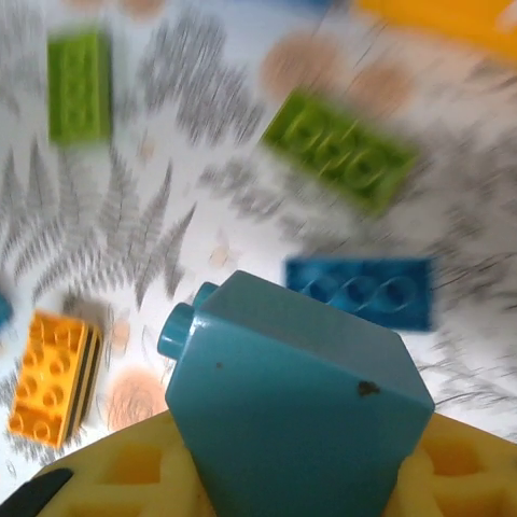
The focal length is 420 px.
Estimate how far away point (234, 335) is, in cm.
6.4
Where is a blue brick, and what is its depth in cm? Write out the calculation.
Location: (301, 403)
Edge pixels: (175, 371), (401, 462)
Size in pixels = sqrt((401 - 175)**2 + (462 - 371)**2) = 244 px
True size ~ 3.8 cm
Distance = focal length * true size / size in pixels = 420 * 3.8 / 244 = 6.5 cm
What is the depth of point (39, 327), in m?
0.212
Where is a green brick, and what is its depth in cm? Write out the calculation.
Location: (339, 151)
Edge pixels: (320, 179), (357, 121)
Size in pixels = sqrt((357 - 320)**2 + (179 - 121)**2) = 69 px
True size ~ 3.0 cm
Distance = focal length * true size / size in pixels = 420 * 3.0 / 69 = 18.3 cm
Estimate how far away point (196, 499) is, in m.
0.059
